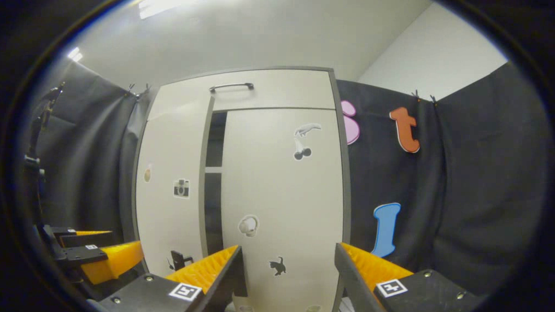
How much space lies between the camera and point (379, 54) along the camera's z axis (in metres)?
1.519

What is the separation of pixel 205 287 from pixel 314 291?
0.339m

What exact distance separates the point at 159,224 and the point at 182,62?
6.315ft

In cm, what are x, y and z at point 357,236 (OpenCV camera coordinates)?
(32.5, 36.5, 58.6)

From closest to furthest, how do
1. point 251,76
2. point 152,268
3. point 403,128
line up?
point 152,268 < point 251,76 < point 403,128

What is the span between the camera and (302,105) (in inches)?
16.29

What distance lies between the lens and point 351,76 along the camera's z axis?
2.073 metres

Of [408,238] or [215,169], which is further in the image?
[408,238]

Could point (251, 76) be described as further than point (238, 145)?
Yes

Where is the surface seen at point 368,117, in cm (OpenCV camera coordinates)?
(41.3, -21.0, 71.6)

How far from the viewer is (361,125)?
2.306 ft

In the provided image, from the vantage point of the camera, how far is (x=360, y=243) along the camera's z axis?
0.578m

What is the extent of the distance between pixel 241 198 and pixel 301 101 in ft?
0.961

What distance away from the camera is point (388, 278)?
6.6 cm

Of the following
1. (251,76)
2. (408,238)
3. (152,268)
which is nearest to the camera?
(152,268)

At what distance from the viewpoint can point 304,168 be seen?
35.1 centimetres

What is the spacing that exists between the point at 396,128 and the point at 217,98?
76.7cm

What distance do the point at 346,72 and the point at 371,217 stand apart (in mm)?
2172

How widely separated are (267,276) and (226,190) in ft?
0.738

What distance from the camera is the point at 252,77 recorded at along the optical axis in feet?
1.510

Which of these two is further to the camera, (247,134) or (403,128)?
(403,128)

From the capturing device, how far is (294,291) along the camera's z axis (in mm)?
271

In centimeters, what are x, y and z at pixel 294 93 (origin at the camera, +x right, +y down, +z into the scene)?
(4.3, -18.8, 43.4)
